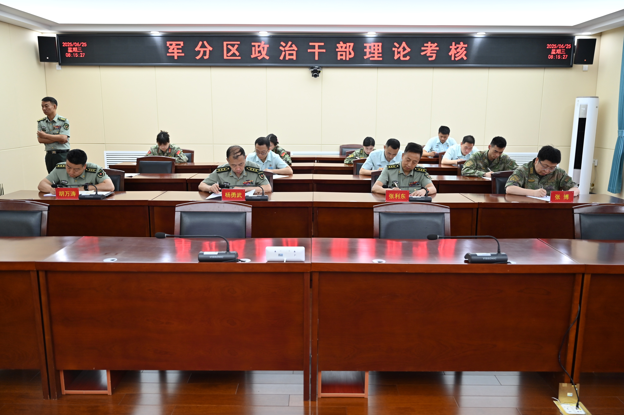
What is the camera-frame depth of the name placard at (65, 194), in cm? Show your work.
Edges: (55, 193), (78, 193)
Real size across the line of sight ≈ 20.0 cm
Size in pixels = 78 - 55 = 23 px
Focal length ≈ 520 px
Distance from the camera = focal length × real size / size in pixels = 520 × 20.0 / 23 = 452.2 cm
